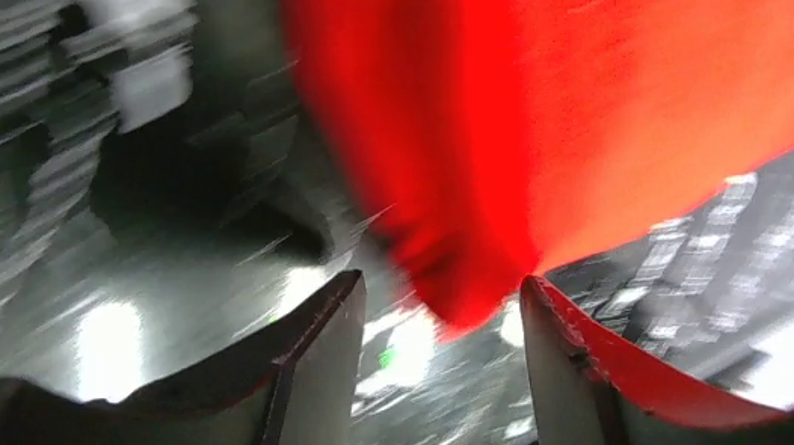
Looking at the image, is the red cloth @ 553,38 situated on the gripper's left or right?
right
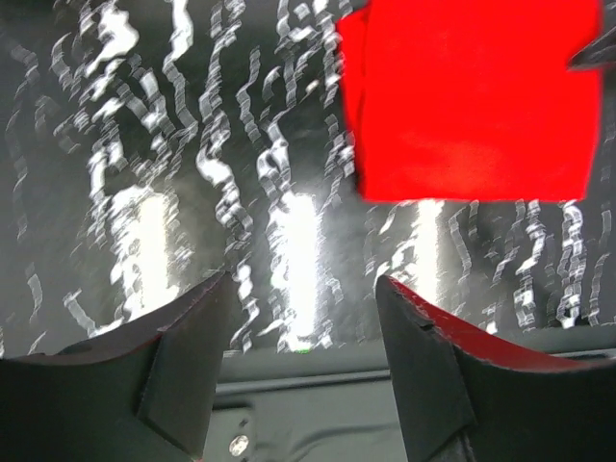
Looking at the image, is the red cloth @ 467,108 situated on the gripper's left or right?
right
